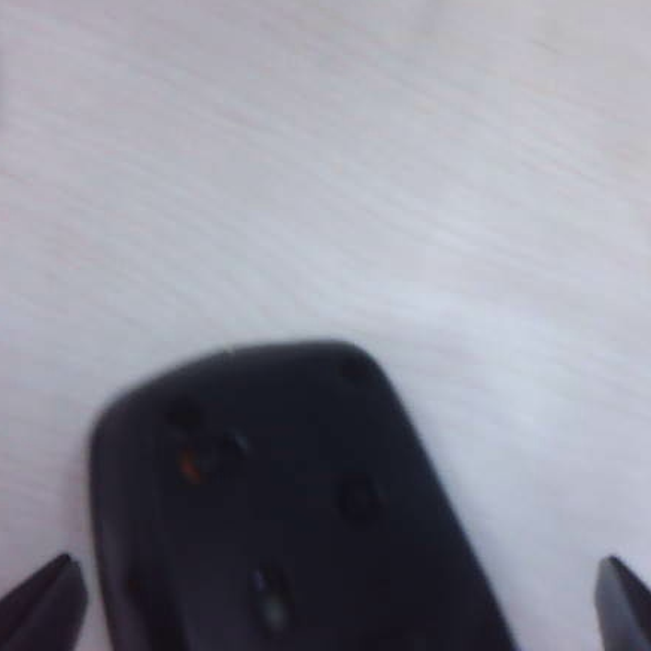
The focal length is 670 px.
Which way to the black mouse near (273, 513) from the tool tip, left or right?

left

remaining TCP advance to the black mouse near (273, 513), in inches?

0.5 in

